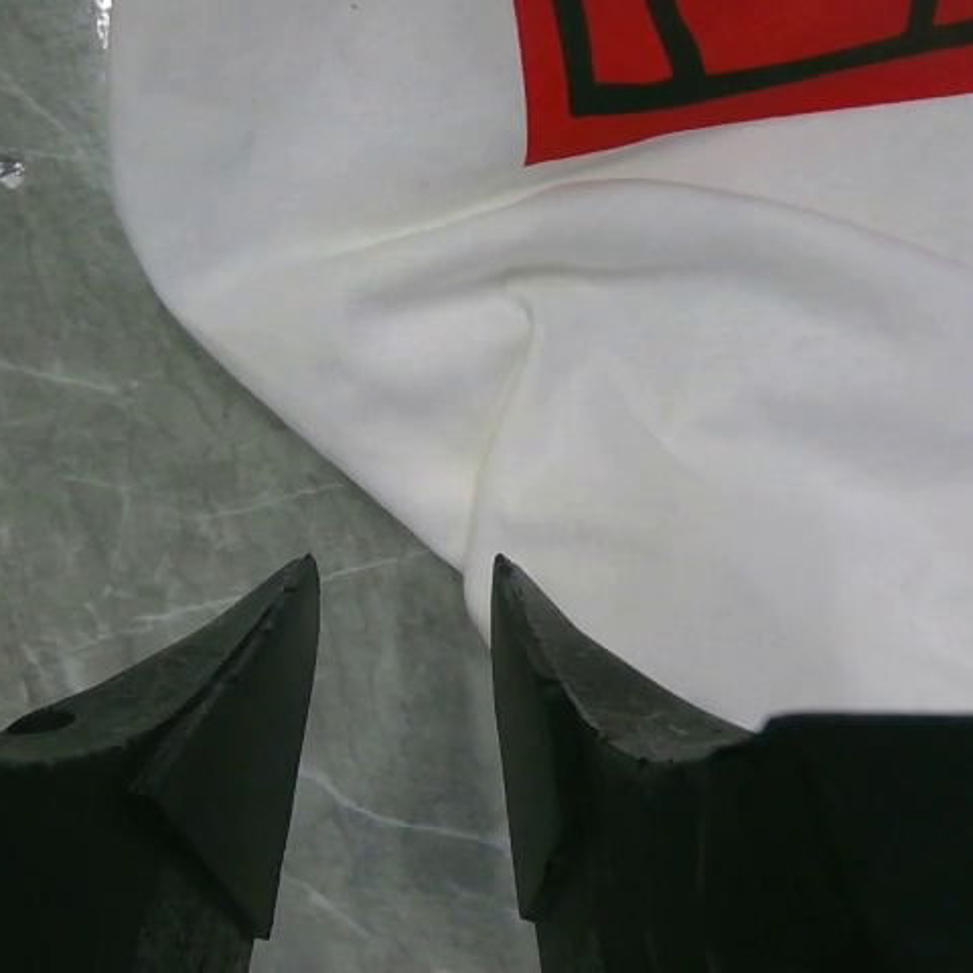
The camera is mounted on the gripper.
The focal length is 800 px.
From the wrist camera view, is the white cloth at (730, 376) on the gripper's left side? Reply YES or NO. NO
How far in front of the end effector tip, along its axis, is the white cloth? 6.9 centimetres
